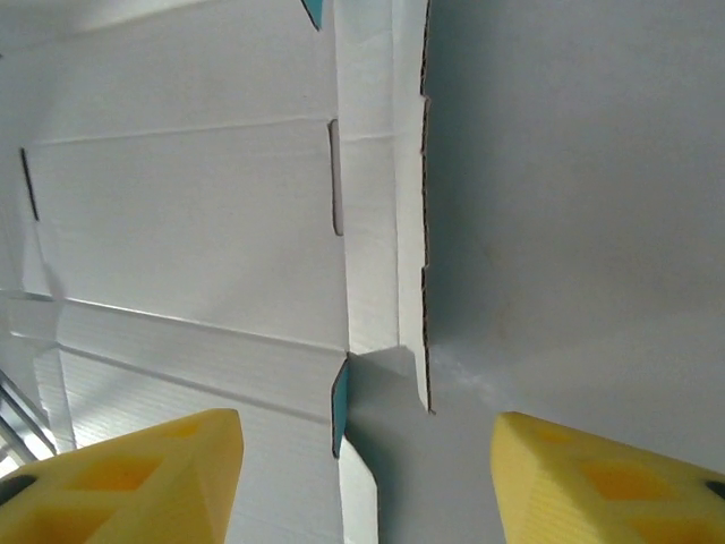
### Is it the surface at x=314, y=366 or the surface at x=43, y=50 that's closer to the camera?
the surface at x=314, y=366

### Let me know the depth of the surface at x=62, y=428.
0.291 m

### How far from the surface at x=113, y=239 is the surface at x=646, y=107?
0.222 m

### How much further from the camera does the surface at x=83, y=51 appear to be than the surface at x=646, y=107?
0.088 m

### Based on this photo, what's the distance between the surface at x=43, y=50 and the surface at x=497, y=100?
0.215 m

